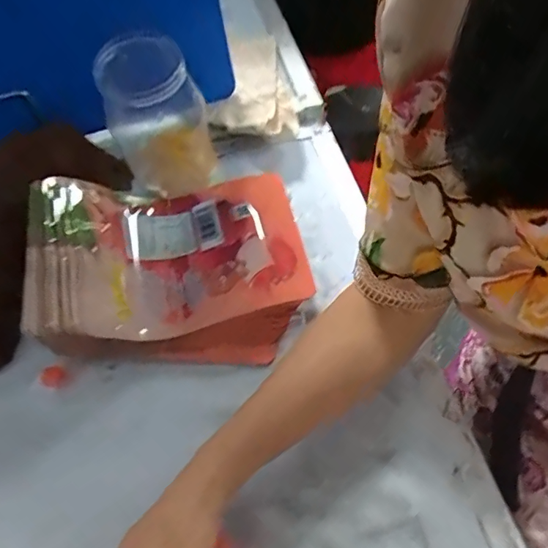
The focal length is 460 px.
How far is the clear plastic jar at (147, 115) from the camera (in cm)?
46.4
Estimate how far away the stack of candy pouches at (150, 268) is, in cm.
43.8
